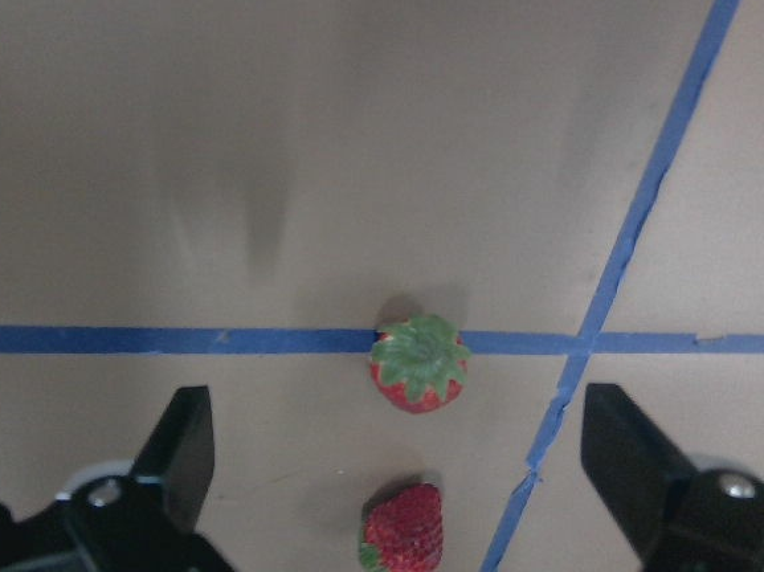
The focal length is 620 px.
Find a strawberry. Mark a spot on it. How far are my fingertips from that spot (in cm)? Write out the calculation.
Where the fingertips would meet: pixel (395, 403), depth ≈ 15.9 cm
Strawberry: pixel (417, 359), depth ≈ 19.1 cm
Ahead = object depth - fingertip depth = 19.1 - 15.9 = 3.2 cm
Right of the fingertips ≈ 0.9 cm
Down from the fingertips ≈ -0.6 cm
Straight-line distance = √(ahead² + right² + down²) = √(3.2² + 0.9² + (-0.6)²) = 3.4 cm
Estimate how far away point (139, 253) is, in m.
0.178
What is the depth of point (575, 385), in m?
0.249
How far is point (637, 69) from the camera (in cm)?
19.2
